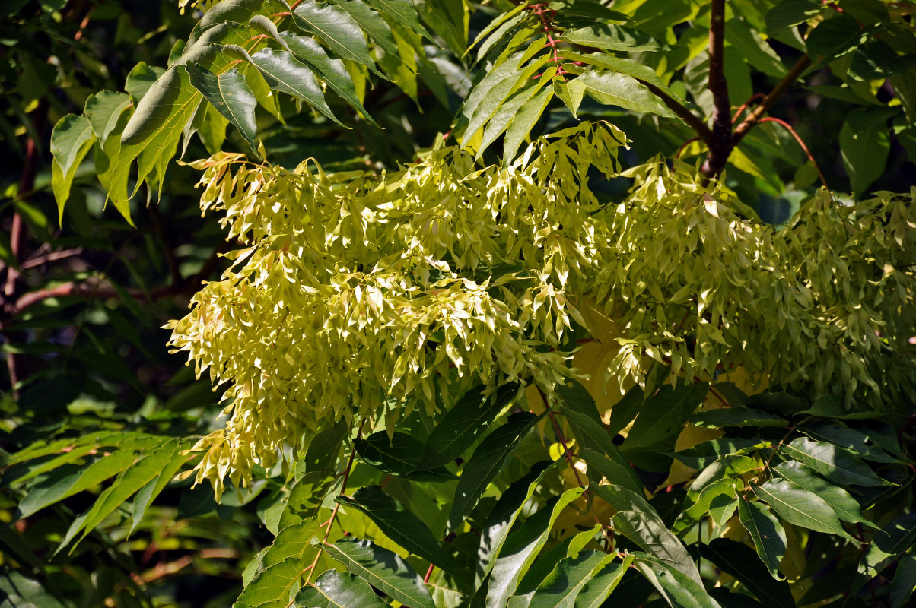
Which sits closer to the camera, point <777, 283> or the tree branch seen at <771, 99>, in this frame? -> point <777, 283>
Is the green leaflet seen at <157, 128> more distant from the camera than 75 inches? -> no
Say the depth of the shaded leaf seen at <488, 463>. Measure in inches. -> 31.6 inches
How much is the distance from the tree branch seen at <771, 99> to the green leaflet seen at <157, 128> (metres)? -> 0.584 metres
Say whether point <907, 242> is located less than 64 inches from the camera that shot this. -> yes
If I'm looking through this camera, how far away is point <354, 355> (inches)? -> 30.7 inches
